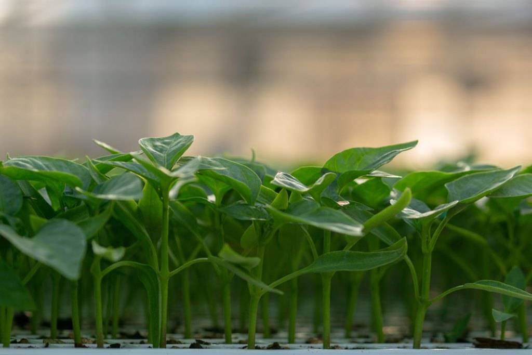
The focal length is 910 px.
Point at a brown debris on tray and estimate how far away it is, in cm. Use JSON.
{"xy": [495, 344], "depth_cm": 55.8}
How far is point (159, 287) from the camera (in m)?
0.474
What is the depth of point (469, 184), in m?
0.489
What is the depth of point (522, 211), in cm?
57.4
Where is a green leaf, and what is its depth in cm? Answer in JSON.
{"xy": [357, 259], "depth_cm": 46.8}
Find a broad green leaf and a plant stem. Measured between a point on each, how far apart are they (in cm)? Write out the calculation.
Broad green leaf: pixel (317, 218), depth ≈ 42.6 cm
Plant stem: pixel (163, 268), depth ≈ 46.5 cm
Offset across the image ≈ 8.2 cm
Depth offset = 46.5 - 42.6 = 3.9 cm
Total distance = √(offset across the image² + depth offset²) = √(8.2² + 3.9²) = 9.1 cm
